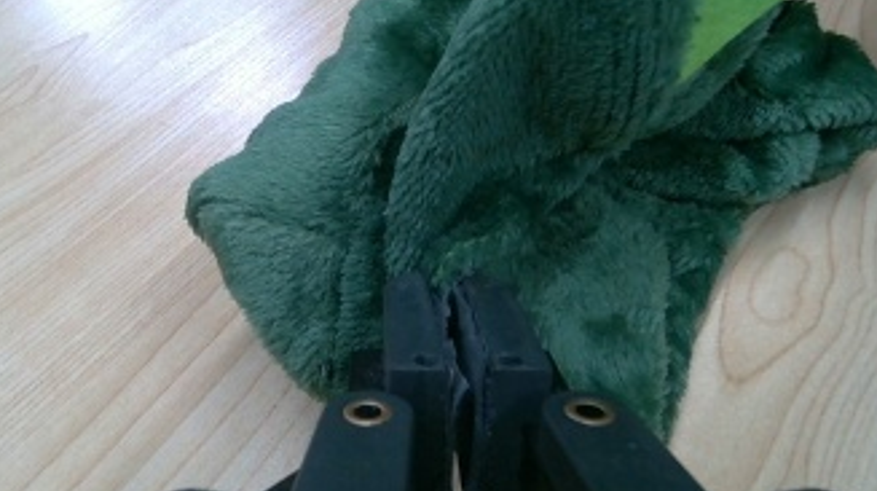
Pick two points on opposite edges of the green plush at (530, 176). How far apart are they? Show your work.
Physical size ≈ 10.6 cm
Opposite edges: (344, 35), (703, 307)
Apparent size = sqrt((703 - 344)^2 + (307 - 35)^2) = 450 px
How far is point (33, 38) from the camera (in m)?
0.26
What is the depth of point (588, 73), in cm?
11.5
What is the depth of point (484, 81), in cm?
9.5
